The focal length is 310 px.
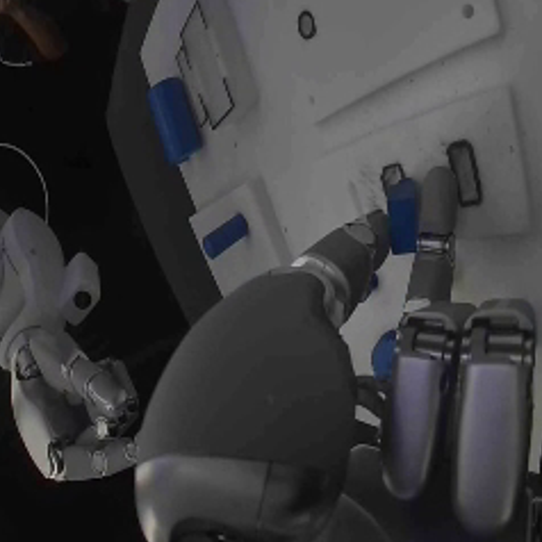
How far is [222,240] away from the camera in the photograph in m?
0.238

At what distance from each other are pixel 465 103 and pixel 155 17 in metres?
0.296

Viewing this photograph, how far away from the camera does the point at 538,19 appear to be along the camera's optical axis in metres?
0.066

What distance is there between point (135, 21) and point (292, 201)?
0.287 meters

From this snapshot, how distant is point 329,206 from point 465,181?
0.084 m

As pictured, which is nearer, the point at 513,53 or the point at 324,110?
the point at 513,53

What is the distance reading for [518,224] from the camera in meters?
0.095

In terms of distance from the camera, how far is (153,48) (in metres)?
0.291

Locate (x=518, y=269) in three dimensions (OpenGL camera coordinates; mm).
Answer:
(110, 0, -109)

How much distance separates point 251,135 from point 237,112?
2.3cm

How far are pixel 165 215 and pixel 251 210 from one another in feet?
0.946

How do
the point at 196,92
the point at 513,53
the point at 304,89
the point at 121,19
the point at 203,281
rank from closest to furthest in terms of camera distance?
1. the point at 513,53
2. the point at 304,89
3. the point at 196,92
4. the point at 203,281
5. the point at 121,19

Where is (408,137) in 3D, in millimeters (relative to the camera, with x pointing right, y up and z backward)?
(58, 48, -121)

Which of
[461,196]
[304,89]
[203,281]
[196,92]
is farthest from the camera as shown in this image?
[203,281]

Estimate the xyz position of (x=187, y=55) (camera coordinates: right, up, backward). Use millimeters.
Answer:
(-69, 126, -215)

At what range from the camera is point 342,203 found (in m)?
0.170

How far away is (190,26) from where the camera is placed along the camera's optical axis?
0.193m

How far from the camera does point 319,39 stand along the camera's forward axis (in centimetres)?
13.6

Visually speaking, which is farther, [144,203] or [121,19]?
[121,19]

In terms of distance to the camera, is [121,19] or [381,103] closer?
[381,103]

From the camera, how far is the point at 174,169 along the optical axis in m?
0.379

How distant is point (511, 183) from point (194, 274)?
1.448ft

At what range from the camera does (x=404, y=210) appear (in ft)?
0.379
